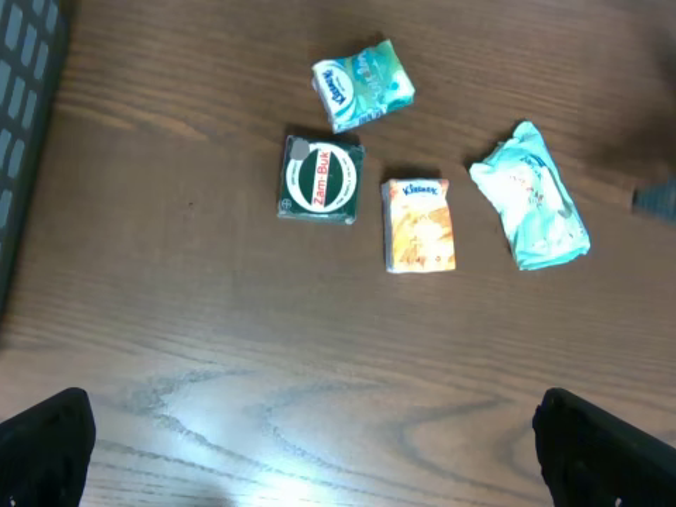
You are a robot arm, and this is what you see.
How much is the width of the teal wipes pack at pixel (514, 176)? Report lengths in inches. 2.1 inches
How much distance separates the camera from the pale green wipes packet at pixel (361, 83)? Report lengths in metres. 0.357 metres
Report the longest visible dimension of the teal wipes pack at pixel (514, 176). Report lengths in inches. 4.3 inches
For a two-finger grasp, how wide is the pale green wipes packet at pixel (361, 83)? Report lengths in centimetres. 6.9 centimetres
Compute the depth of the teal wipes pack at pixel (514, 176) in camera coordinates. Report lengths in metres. 0.372 metres
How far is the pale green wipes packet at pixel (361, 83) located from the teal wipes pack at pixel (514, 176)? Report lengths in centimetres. 14.6 centimetres
